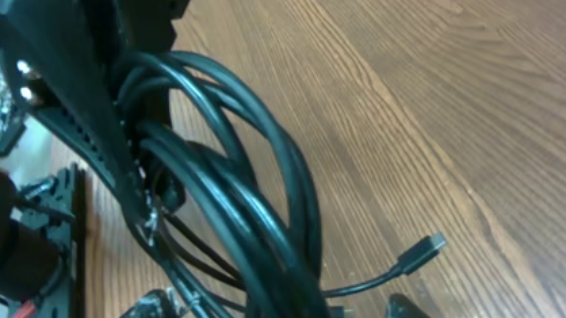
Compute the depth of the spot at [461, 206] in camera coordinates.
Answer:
0.352 meters or so.
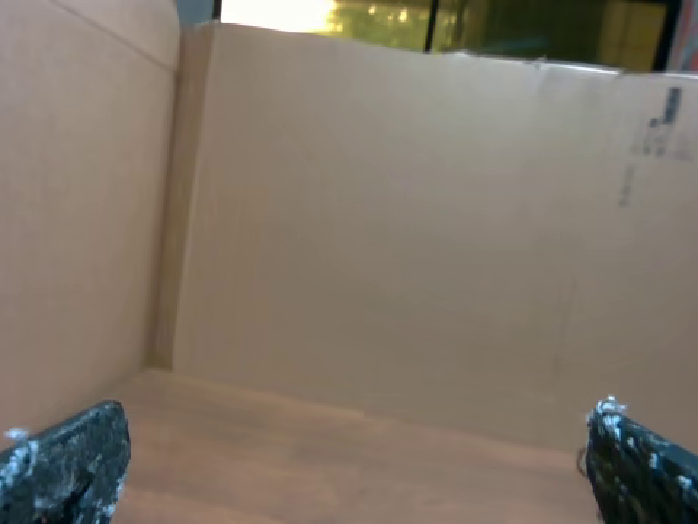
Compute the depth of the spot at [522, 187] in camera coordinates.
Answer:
0.904 meters or so.
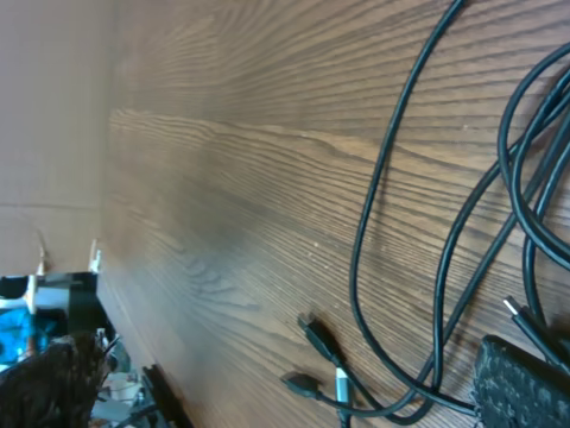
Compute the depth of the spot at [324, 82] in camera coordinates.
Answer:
0.294 meters or so.
